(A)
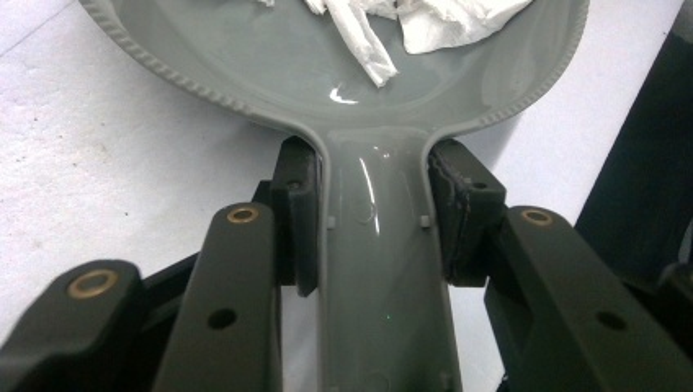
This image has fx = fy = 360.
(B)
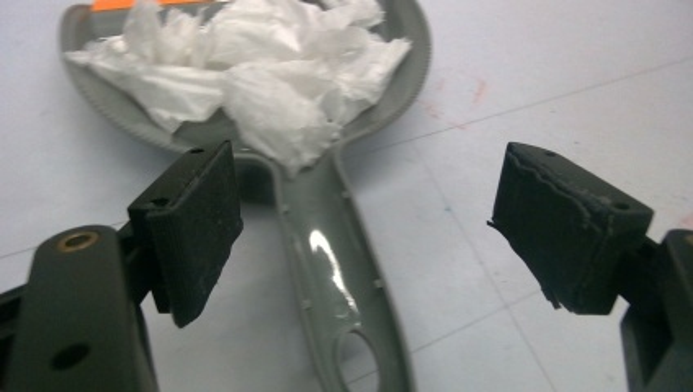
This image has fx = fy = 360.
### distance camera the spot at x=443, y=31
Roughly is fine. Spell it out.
twenty-three centimetres

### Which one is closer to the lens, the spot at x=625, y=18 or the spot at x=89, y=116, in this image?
the spot at x=89, y=116

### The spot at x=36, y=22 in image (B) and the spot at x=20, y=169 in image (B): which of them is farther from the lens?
the spot at x=36, y=22 in image (B)

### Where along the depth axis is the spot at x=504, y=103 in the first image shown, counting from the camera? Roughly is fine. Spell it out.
eleven centimetres

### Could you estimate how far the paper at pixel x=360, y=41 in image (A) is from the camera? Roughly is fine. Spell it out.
thirteen centimetres

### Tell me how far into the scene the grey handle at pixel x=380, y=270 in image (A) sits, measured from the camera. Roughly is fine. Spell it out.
nine centimetres

